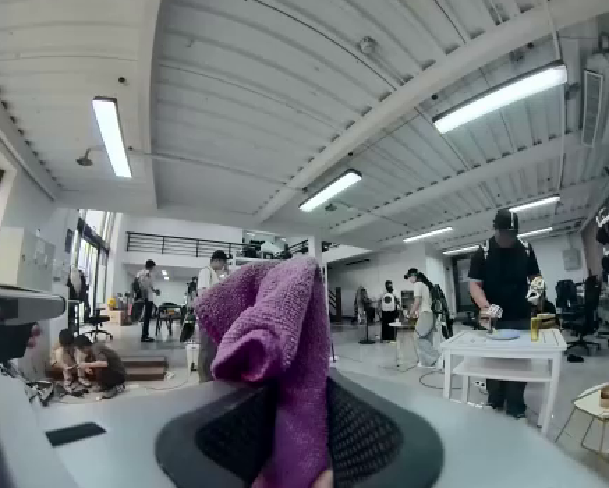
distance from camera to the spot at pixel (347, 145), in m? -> ~2.182 metres
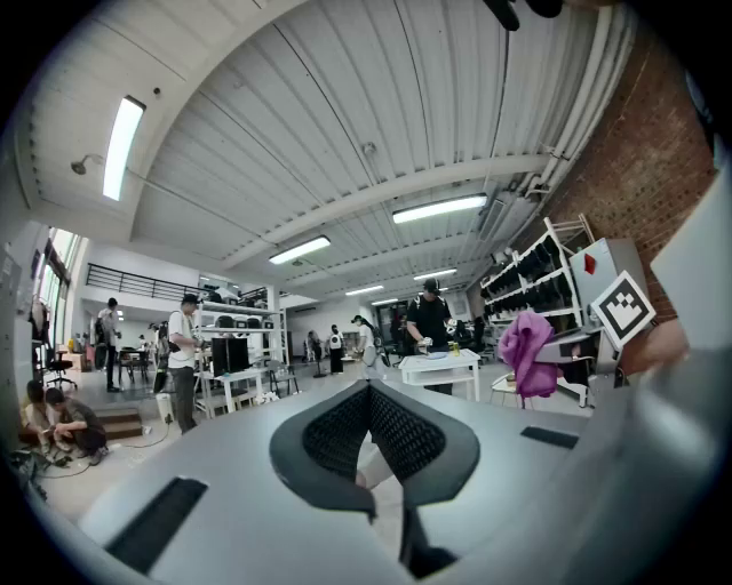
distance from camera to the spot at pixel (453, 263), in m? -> ~4.872 metres
